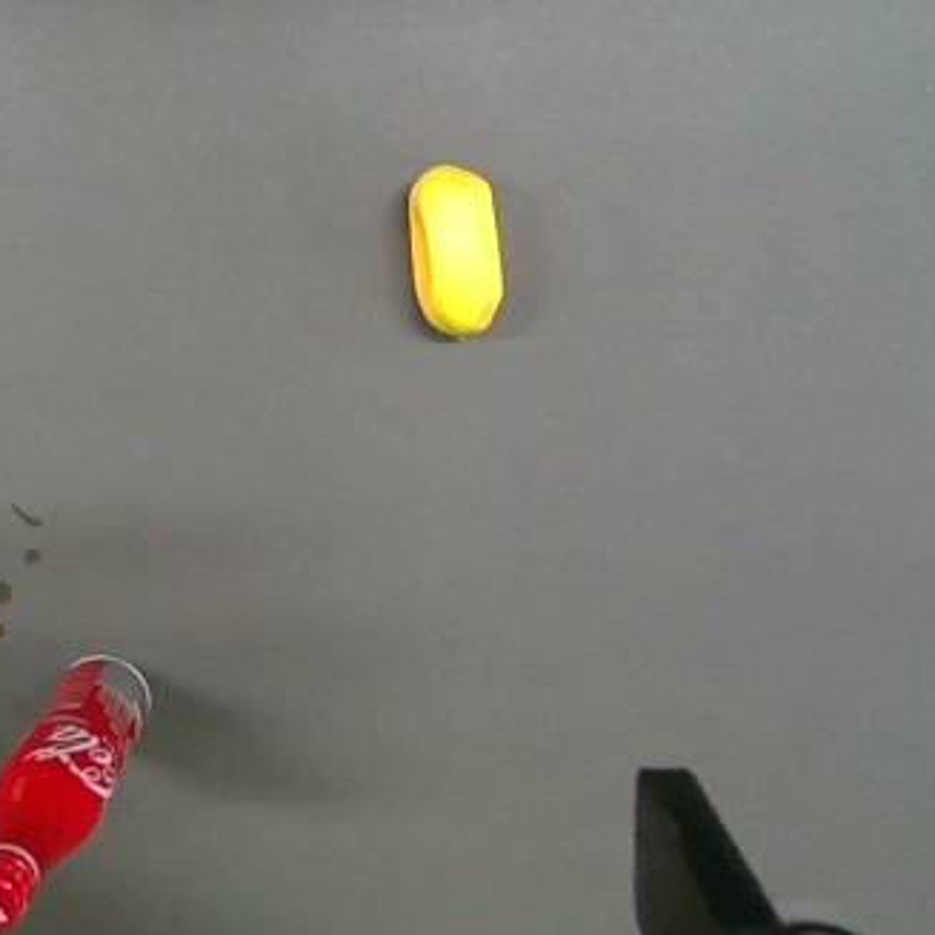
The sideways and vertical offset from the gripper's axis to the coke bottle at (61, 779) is 132 mm to the left and 157 mm down.
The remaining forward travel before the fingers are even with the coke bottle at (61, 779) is 328 mm.
